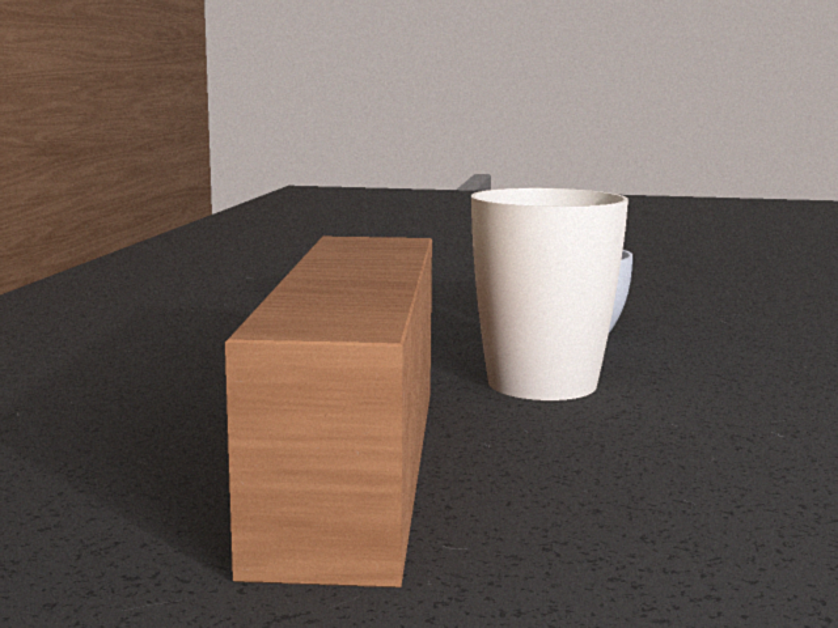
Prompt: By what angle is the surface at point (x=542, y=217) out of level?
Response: Roughly 88°

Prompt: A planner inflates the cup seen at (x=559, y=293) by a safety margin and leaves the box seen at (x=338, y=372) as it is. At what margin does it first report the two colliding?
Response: Roughly 25 mm

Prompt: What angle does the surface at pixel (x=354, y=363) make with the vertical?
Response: Roughly 0°

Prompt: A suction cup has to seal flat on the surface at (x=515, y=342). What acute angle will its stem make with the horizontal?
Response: Roughly 8°

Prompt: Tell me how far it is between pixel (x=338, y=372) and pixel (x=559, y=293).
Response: Roughly 212 mm

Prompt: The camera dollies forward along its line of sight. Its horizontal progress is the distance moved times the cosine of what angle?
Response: Roughly 13°

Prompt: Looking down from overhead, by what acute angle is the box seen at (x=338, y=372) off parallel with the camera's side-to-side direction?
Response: Roughly 87°

